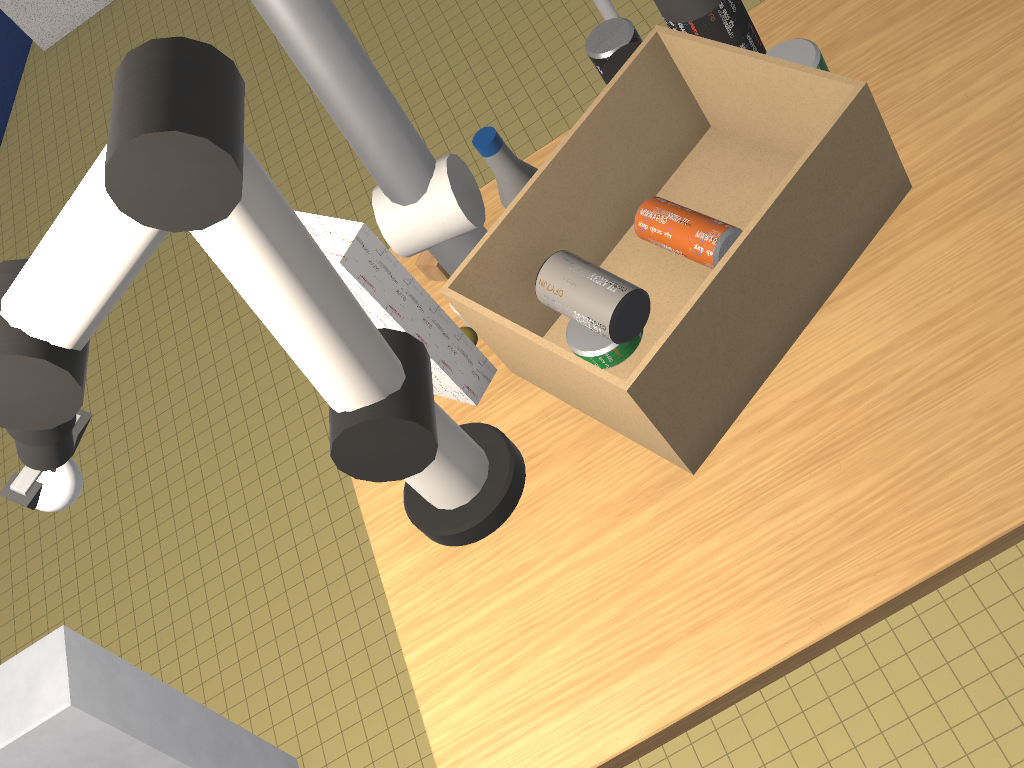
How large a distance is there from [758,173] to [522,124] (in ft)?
5.530

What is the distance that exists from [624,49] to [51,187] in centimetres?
290.0

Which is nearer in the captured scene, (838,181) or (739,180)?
(838,181)

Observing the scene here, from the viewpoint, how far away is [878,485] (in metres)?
1.370

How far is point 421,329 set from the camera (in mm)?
1585

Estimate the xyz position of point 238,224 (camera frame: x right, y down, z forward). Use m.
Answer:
(-0.233, -0.136, 1.209)

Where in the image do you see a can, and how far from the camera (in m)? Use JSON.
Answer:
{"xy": [592, 297], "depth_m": 1.540}

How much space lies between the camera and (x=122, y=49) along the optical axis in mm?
4423

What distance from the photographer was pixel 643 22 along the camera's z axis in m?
3.272

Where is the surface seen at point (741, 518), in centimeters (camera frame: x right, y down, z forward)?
(23.0, 13.5, 142.5)

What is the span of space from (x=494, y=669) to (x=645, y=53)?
711 mm

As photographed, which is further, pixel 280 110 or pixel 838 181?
pixel 280 110

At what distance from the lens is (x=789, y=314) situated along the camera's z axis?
4.870 ft

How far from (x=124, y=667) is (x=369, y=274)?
1.054m

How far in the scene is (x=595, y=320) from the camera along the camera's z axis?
5.055 ft

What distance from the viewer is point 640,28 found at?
10.714 ft

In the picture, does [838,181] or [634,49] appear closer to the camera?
[838,181]

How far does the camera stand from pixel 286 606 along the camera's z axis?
283.8 cm
